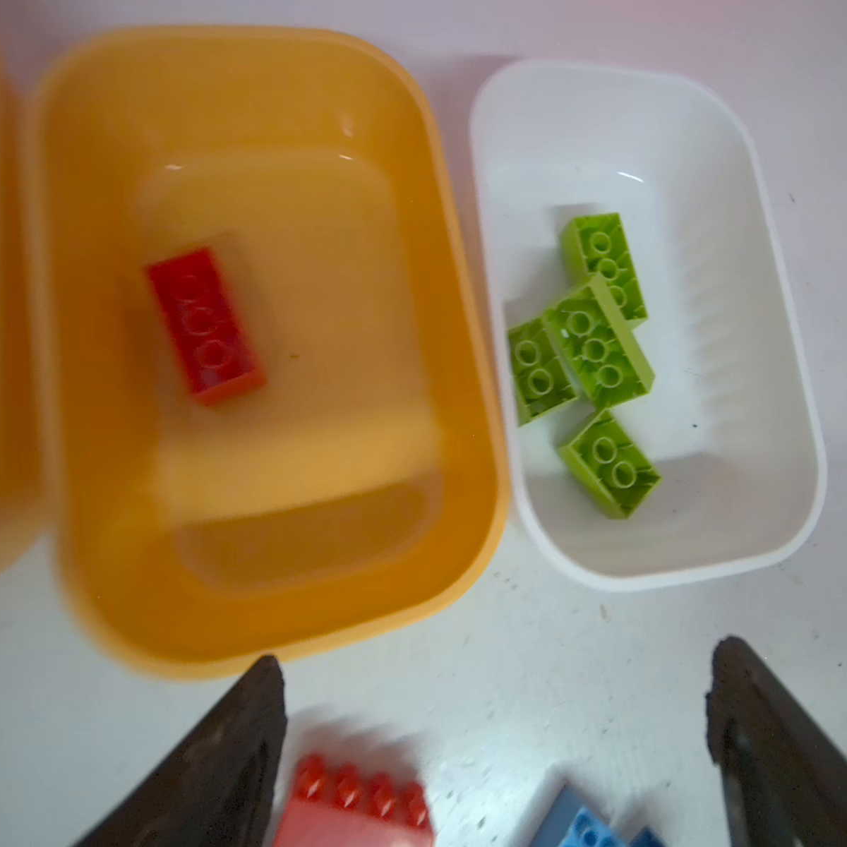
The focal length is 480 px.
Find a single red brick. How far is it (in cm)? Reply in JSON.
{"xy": [206, 327], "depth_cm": 22.0}
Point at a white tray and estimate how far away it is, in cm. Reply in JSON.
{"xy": [654, 569], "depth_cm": 21.1}
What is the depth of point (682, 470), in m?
0.287
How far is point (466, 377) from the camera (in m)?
0.212
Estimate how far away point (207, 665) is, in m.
0.162
